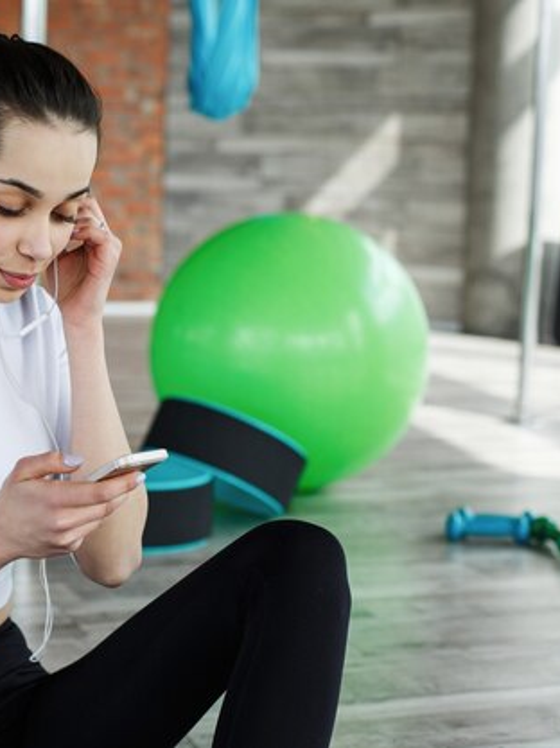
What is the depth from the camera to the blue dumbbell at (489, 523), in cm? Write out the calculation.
Edges: (445, 524), (530, 528)
Actual size across the view ≈ 20.1 cm
Size in the image = √((530 - 445)² + (528 - 524)²) = 85 px
Focal length ≈ 1390 px
Depth = focal length · actual size / size in the image = 1390 · 20.1 / 85 = 328.7 cm
